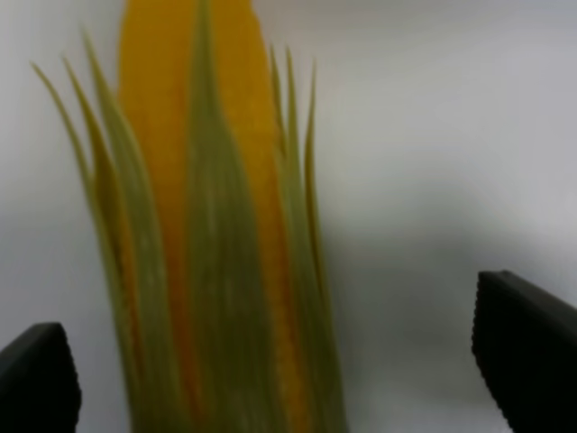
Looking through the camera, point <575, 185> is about one hundred fifty-one millimetres away.
